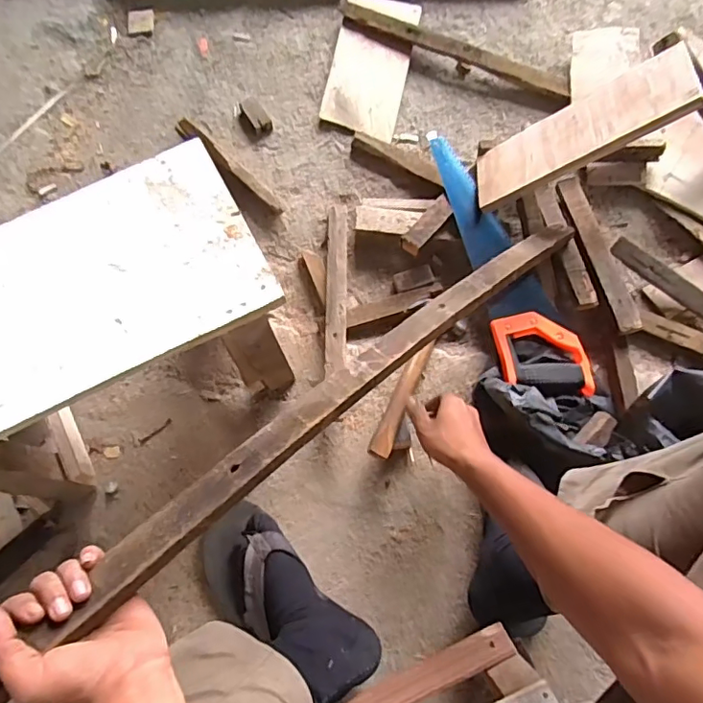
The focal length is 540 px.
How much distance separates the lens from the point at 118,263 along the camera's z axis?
1.820 ft

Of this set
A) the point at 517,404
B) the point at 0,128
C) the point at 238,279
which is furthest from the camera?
the point at 0,128

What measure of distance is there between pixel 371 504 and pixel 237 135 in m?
0.641

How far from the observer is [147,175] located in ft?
1.912

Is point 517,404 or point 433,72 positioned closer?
point 517,404

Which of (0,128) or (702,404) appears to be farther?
(0,128)

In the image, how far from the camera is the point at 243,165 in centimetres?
88.1

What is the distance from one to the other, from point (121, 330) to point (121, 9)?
2.581 feet

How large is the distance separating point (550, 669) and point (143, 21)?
1223mm

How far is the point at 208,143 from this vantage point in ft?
2.902

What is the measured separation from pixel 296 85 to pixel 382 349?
614 millimetres

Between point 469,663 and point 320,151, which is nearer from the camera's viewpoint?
point 469,663

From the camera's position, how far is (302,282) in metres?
0.833

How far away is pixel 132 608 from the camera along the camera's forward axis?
411 mm

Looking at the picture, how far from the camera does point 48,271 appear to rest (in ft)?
1.823

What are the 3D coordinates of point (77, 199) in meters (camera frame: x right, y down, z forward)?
(-0.296, -0.164, 0.578)

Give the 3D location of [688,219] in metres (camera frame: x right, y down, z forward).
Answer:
(0.512, -0.201, 0.819)

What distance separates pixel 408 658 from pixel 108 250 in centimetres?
59.7

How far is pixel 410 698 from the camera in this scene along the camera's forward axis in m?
0.565

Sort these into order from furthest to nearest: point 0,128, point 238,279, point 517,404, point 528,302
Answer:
point 0,128 > point 528,302 > point 517,404 > point 238,279

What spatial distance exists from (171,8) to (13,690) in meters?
1.084

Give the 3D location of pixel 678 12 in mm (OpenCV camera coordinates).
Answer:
(572, -593, 946)

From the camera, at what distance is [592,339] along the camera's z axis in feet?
2.501
